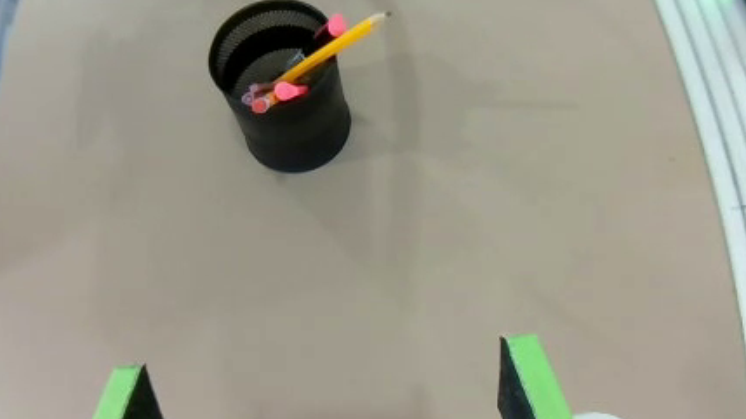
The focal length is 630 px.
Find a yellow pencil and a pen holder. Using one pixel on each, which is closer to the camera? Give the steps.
Yellow pencil: at (352, 37), depth ~ 35.5 cm
Pen holder: at (301, 134), depth ~ 41.6 cm
Depths: 35.5 < 41.6
Answer: yellow pencil
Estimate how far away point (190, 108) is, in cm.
49.8
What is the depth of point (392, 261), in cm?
42.9
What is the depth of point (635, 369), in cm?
37.7
